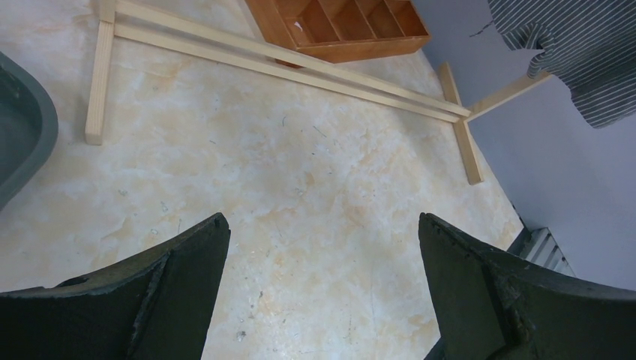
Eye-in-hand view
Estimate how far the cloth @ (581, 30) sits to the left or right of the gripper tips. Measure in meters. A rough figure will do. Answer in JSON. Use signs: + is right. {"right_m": 0.31}
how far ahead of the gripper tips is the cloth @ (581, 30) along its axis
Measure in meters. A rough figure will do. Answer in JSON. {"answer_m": 0.31}
